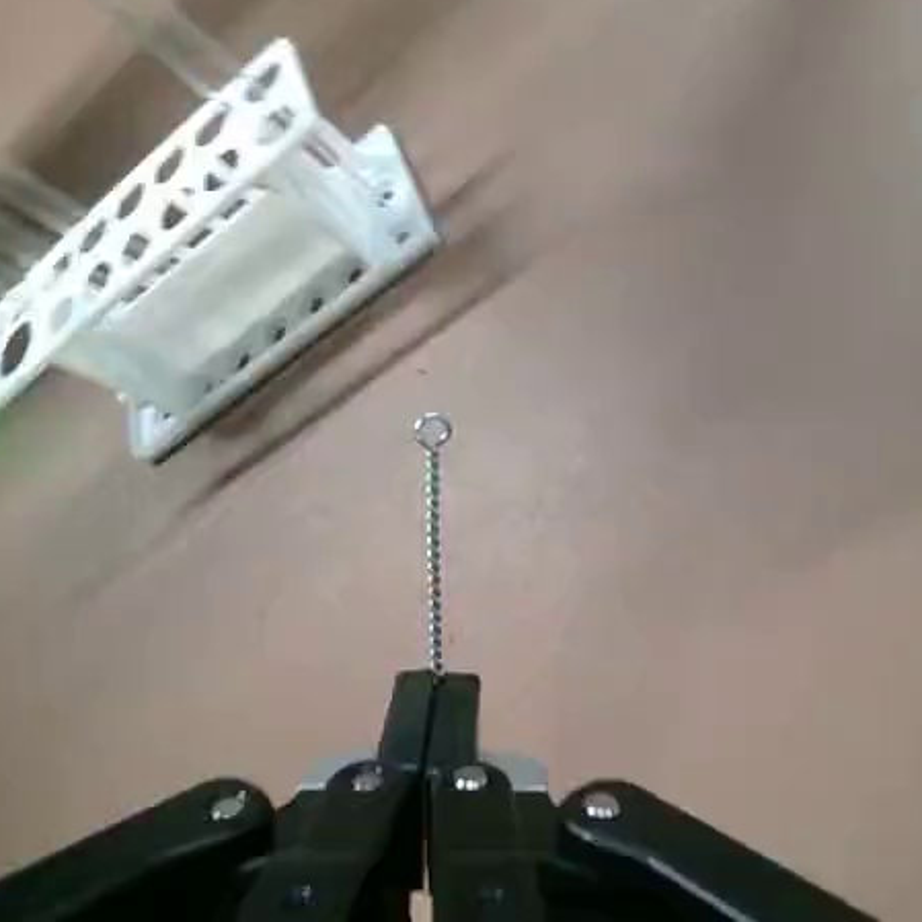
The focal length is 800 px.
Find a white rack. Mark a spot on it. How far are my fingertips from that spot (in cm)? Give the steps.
Where the fingertips would meet: pixel (441, 711), depth ≈ 15.6 cm
White rack: pixel (261, 224), depth ≈ 37.0 cm
Ahead = object depth - fingertip depth = 37.0 - 15.6 = 21.4 cm
Right of the fingertips ≈ -9.6 cm
Down from the fingertips ≈ -15.1 cm
Total distance = √(ahead² + right² + down²) = √(21.4² + (-9.6)² + (-15.1)²) = 27.9 cm
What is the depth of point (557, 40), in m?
0.411
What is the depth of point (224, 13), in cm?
62.5
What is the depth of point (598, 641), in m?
0.286
